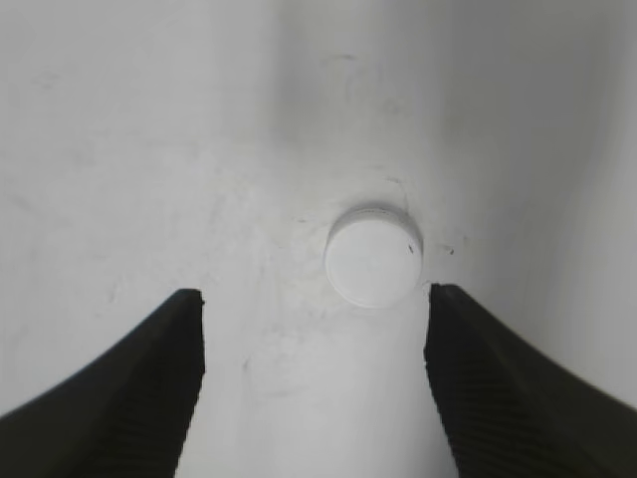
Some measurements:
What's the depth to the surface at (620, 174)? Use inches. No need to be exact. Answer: 7 in
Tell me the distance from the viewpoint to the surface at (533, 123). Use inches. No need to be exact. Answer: 7 in
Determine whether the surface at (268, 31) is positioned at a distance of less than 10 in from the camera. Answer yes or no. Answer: Yes
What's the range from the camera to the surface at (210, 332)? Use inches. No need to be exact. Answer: 9 in
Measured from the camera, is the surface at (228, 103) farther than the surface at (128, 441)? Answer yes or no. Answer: Yes
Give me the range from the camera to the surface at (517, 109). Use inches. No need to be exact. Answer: 7 in
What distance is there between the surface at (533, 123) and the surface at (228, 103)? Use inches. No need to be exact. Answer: 4 in
